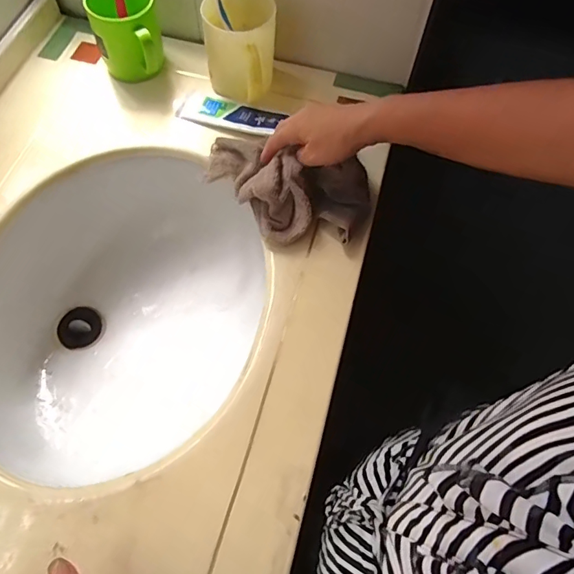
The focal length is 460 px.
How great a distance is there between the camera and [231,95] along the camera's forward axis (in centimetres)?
60.3

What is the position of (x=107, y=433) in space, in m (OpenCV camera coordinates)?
(-0.222, 0.182, 0.559)

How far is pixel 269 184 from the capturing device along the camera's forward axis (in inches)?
19.59

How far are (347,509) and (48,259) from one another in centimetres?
50.2

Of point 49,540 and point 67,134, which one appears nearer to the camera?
point 49,540

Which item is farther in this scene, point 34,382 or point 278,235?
point 34,382

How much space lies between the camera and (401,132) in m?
0.41

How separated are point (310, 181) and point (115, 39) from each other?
307 mm

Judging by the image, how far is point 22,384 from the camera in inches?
23.00

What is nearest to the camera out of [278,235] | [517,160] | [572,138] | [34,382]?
[572,138]

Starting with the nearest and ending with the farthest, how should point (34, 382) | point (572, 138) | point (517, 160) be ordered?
point (572, 138)
point (517, 160)
point (34, 382)

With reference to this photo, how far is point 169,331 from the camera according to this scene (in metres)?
0.64

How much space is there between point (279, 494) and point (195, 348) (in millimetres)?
272

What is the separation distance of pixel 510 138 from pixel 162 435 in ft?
1.57

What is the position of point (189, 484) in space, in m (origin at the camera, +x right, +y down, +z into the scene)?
(-0.086, 0.174, 0.400)

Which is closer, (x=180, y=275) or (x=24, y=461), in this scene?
(x=24, y=461)

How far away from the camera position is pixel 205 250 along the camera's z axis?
663mm

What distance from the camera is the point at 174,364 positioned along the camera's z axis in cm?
62.0

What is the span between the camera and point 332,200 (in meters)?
0.53

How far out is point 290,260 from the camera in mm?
514

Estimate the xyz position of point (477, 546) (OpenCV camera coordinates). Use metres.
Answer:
(0.089, 0.121, 0.218)

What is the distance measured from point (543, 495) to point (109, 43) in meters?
0.64

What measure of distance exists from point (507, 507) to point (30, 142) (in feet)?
2.44
